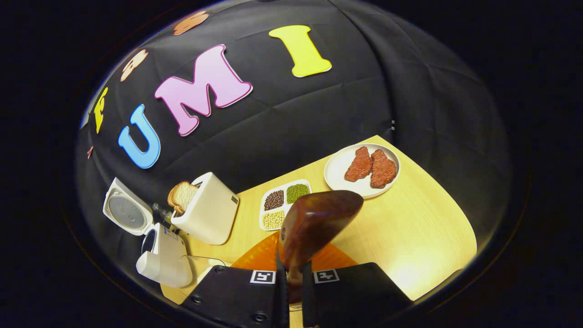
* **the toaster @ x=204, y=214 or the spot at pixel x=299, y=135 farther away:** The spot at pixel x=299, y=135
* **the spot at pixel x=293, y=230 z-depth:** 7 cm
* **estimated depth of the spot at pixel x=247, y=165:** 61 cm
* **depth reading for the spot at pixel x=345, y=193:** 7 cm
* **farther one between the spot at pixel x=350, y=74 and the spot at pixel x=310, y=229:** The spot at pixel x=350, y=74
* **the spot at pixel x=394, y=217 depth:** 23 cm
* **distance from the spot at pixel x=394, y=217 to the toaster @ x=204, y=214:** 48 cm
